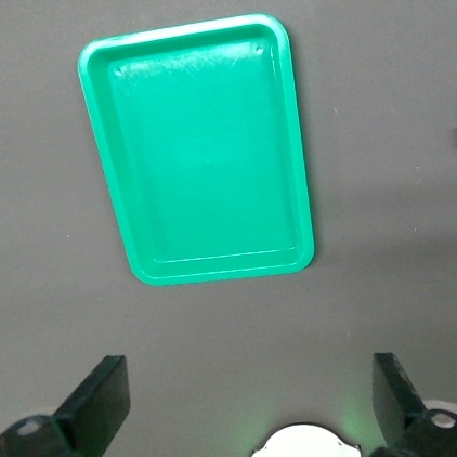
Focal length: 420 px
> I need the width of the green tray.
[a] 0.13 metres
[b] 0.26 metres
[c] 0.55 metres
[d] 1.14 metres
[b]
